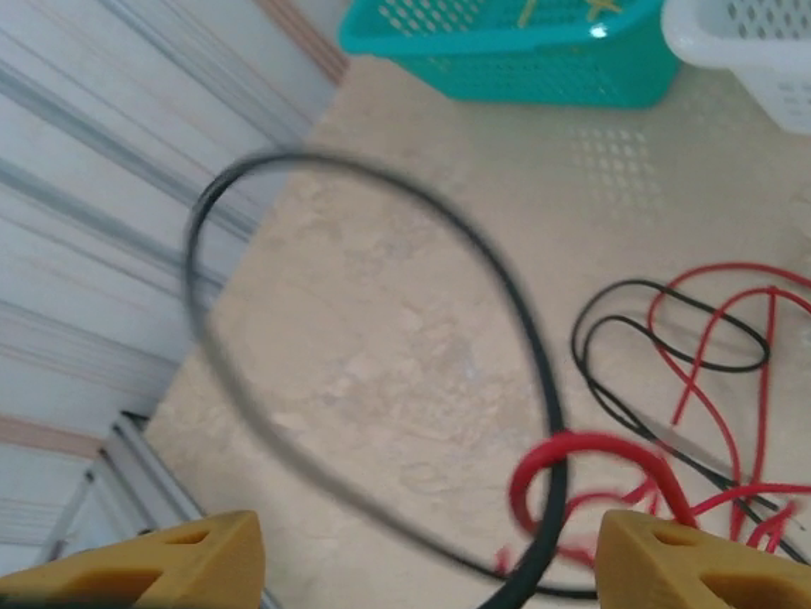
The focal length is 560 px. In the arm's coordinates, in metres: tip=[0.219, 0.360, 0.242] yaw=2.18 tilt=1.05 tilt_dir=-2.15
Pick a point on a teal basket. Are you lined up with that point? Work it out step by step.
Teal basket: at (481, 50)
Going straight down, the gripper lands at: (698, 589)
Gap right in the image ≈ -0.041 m
Gap up in the image ≈ 0.289 m
Image right, in the arm's axes = (cos(yaw), sin(yaw)) = (cos(2.18), sin(2.18)) = (-0.572, 0.820)
Image up, in the arm's axes = (-sin(yaw), cos(yaw)) = (-0.820, -0.572)
Move = gap right × image right + gap up × image up = -0.041 × (-0.572, 0.820) + 0.289 × (-0.820, -0.572) = (-0.214, -0.199) m
New position = tip + move = (0.219, 0.360) + (-0.214, -0.199) = (0.005, 0.161) m
Length of the move = √((-0.214)² + (-0.199)²) = 0.292 m
Lined up (within 0.02 m)? 0.292 ≥ 0.02, so no
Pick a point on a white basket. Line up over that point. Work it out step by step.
White basket: at (804, 55)
Going straight down, the gripper lands at: (698, 589)
Gap right in the image ≈ 0.096 m
Gap up in the image ≈ 0.183 m
Image right, in the arm's axes = (cos(yaw), sin(yaw)) = (cos(2.18), sin(2.18)) = (-0.572, 0.820)
Image up, in the arm's axes = (-sin(yaw), cos(yaw)) = (-0.820, -0.572)
Move = gap right × image right + gap up × image up = 0.096 × (-0.572, 0.820) + 0.183 × (-0.820, -0.572) = (-0.205, -0.026) m
New position = tip + move = (0.219, 0.360) + (-0.205, -0.026) = (0.014, 0.334) m
Length of the move = √((-0.205)² + (-0.026)²) = 0.207 m
Lined up before moving (within 0.02 m)? 0.207 ≥ 0.02, so no
